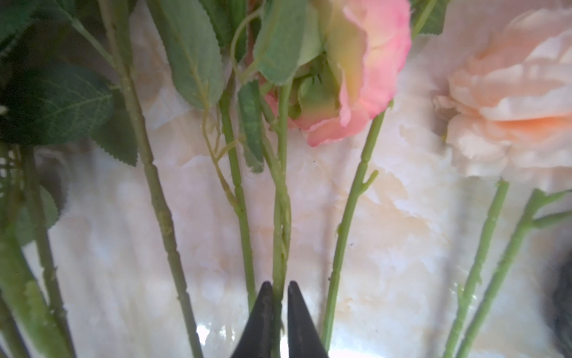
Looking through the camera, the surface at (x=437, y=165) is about 11.7 cm away.
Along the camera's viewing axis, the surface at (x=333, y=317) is 11.4 cm out.
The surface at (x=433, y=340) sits 11.5 cm from the camera.
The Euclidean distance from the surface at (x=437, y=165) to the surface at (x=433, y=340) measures 9.4 cm.
